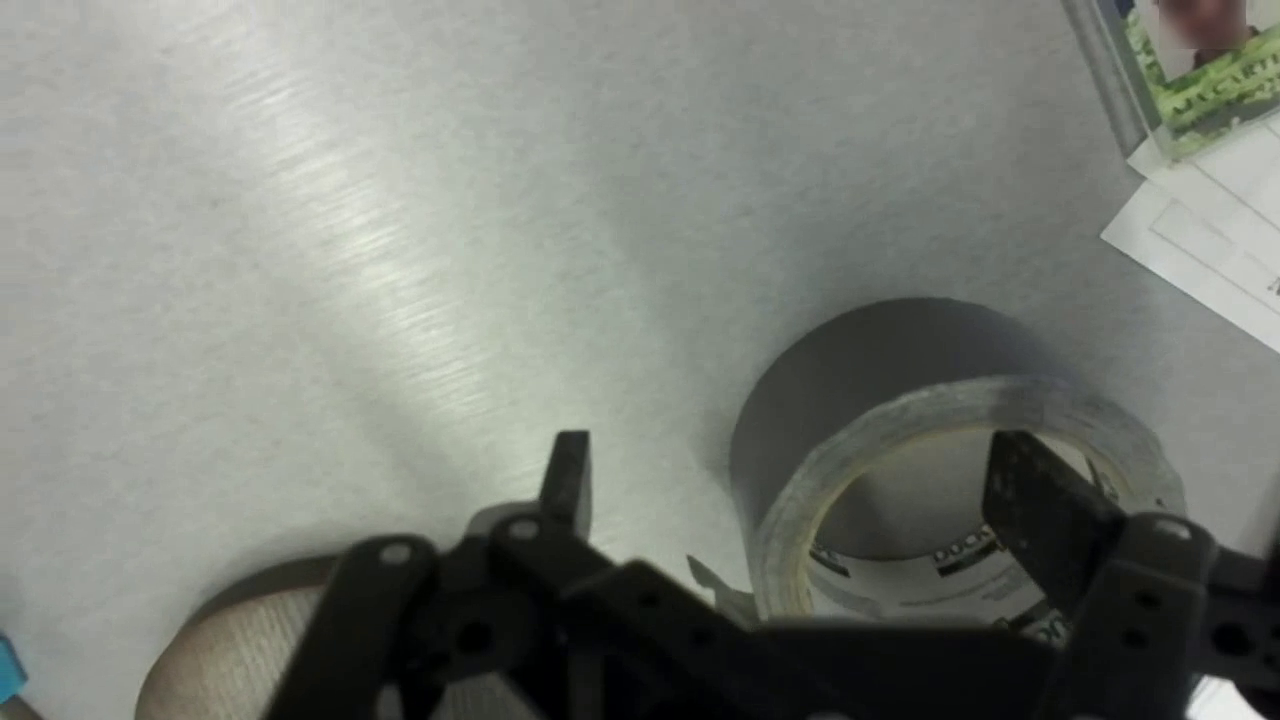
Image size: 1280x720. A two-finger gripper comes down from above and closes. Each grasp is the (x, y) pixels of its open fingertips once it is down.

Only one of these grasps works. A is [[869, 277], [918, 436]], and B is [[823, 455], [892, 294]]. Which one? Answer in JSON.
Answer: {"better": "A", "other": "finger_hits_object"}

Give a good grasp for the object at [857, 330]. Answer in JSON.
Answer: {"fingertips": [[806, 286], [902, 457]]}

